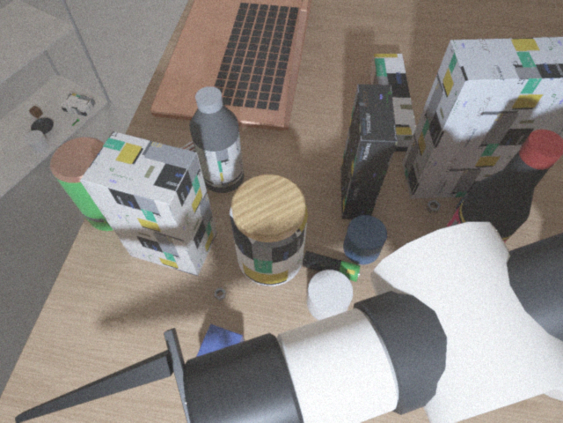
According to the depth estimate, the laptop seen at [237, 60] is 0.74 m from the camera.
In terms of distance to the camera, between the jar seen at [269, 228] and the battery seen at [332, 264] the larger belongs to the battery.
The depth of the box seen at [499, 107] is 0.47 m.
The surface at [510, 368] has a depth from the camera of 0.25 m.
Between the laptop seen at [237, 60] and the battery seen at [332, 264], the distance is 0.40 m.
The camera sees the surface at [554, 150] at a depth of 0.37 m.
